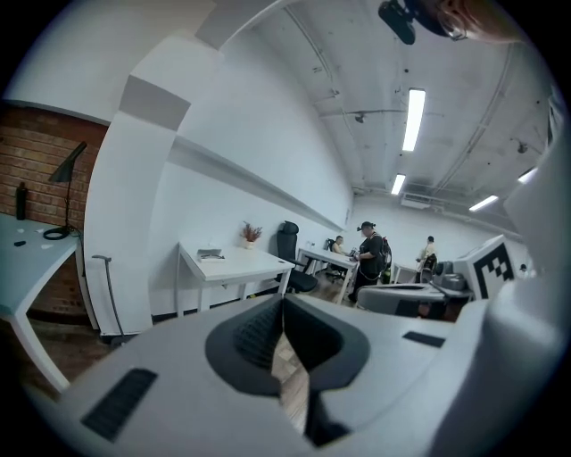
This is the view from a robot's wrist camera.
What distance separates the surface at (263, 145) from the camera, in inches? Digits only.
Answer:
45.7
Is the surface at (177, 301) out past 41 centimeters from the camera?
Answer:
yes
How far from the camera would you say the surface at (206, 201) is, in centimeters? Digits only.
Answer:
101.3
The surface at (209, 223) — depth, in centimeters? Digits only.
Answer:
107.2
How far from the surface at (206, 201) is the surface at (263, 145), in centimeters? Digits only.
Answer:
74.1
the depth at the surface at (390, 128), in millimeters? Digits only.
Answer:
1764
